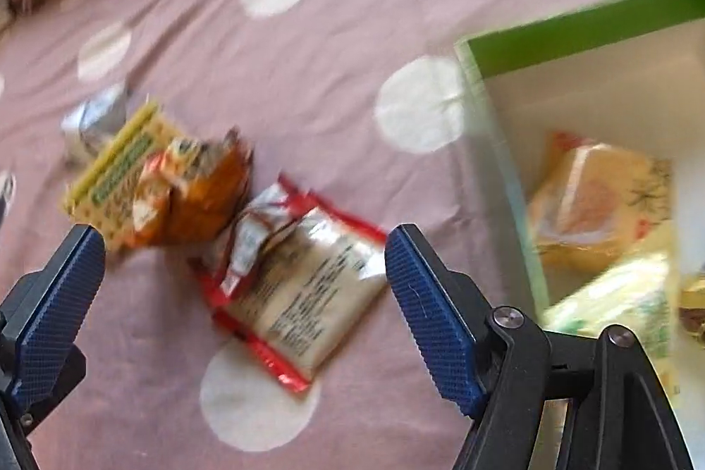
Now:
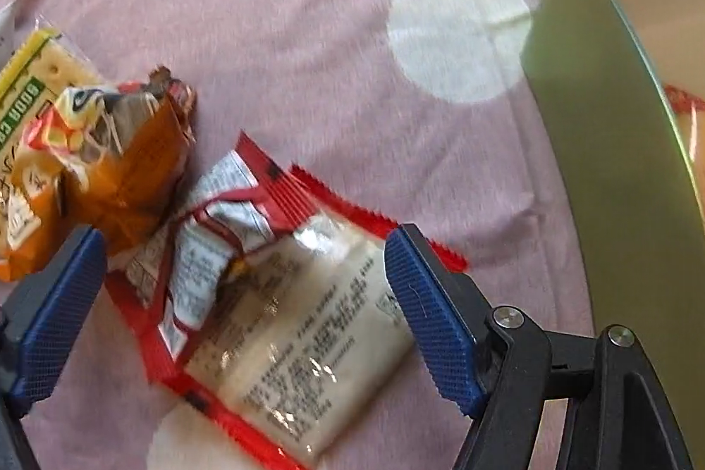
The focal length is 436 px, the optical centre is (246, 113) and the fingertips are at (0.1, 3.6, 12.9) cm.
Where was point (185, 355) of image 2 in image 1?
[236, 295]
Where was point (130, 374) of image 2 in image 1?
[198, 320]
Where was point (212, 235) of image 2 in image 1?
[257, 222]
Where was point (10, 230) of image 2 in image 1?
[135, 221]
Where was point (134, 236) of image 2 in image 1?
[210, 230]
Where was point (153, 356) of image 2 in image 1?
[215, 305]
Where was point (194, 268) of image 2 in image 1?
[246, 240]
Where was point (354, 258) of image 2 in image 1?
[341, 242]
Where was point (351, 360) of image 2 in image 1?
[337, 301]
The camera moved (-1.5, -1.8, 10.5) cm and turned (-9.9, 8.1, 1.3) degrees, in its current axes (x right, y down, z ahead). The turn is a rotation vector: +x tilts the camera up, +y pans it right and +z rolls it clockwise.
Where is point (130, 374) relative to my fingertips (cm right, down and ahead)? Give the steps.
Match in image 1: (198, 320)
Lens distortion: too large to triangulate
Depth by eye: about 14.5 cm
Right of the camera: about -4.6 cm
Down from the camera: about 10.3 cm
Offset = (right, down, depth) - fingertips = (-4.6, 10.3, 14.5) - (0.1, 3.6, 12.9) = (-4.7, 6.7, 1.6) cm
Is that point where the fingertips would close? no
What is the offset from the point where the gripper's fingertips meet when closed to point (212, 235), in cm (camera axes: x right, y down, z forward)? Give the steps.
Match in image 1: (257, 222)
Lens distortion: small
Corrected for the turn = (257, 222) rotated by (9.9, -8.1, -1.3) degrees = (197, 145)
Shift in y = 145 - 235 = -90 px
Pixels from centre = 145 - 113 = 32 px
Depth = (focal length * move down - pixels from centre * move ahead) / shift = (436 * (-1.8) - 32 * 10.5) / (-90) = (-784.8 - 336) / (-90) = -1120.8 / (-90) = 12.5 cm
Right of the camera = (x - centre x) * depth / focal length = (212 - 246) * 12.5 / 436 = -1.0 cm
Down from the camera = (y - centre y) * depth / focal length = (235 - 113) * 12.5 / 436 = 3.5 cm
Offset = (right, down, depth) - fingertips = (-1.0, 3.5, 12.5) - (0.1, 3.6, 12.9) = (-1.1, -0.1, -0.4) cm
Is that point where the fingertips would close? yes
